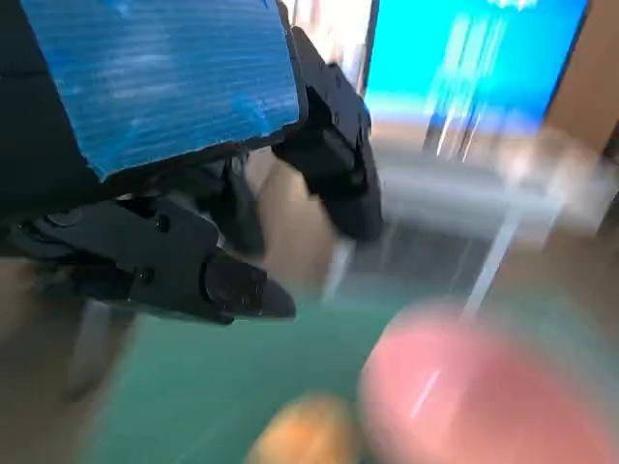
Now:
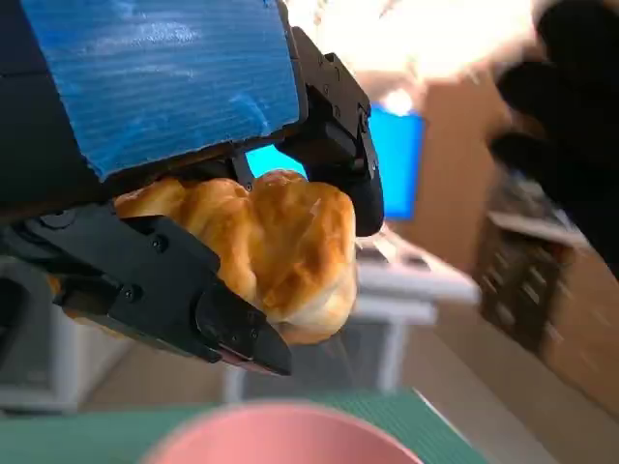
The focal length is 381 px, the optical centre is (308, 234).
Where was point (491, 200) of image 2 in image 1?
out of view
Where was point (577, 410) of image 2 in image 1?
out of view
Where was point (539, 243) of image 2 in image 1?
out of view
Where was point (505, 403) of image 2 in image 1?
out of view
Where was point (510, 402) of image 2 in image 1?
out of view
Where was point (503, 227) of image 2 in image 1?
out of view
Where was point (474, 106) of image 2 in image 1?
out of view
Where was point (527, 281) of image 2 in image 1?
out of view
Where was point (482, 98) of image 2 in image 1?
out of view
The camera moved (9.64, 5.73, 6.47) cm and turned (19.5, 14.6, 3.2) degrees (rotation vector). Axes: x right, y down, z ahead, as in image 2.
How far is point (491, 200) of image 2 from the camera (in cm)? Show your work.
In image 1: out of view, so can't triangulate
Depth ~ 287.8 cm
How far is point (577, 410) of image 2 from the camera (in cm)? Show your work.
In image 1: out of view, so can't triangulate
Depth ~ 187.9 cm
